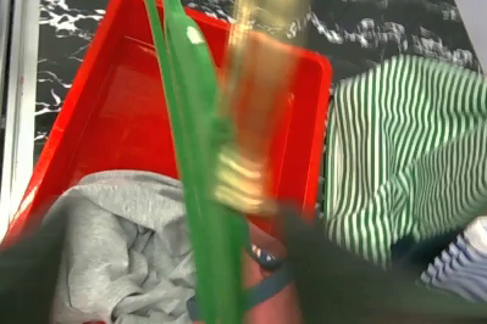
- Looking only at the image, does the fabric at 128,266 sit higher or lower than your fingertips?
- The fabric at 128,266 is lower in the image.
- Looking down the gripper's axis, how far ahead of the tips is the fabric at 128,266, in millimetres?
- Measured along the approach axis, the fingertips are short of the fabric at 128,266 by 134 mm.
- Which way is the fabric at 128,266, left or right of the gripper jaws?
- Aligning the TCP with the fabric at 128,266 requires a shift to the left.
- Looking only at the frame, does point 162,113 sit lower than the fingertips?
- No.
